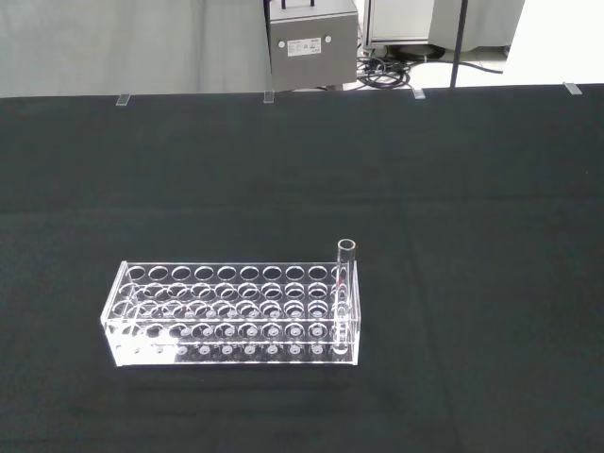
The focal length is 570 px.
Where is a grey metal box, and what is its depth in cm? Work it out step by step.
Position in the image: (313, 41)
Edges: (270, 45), (356, 45)
Apparent size = 356 - 270 = 86 px
True size: about 29.1 cm
Distance from the camera = focal length * true size / apparent size = 570 * 29.1 / 86 = 192.9 cm
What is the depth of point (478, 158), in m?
0.884
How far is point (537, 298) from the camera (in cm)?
66.6
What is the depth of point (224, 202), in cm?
80.7
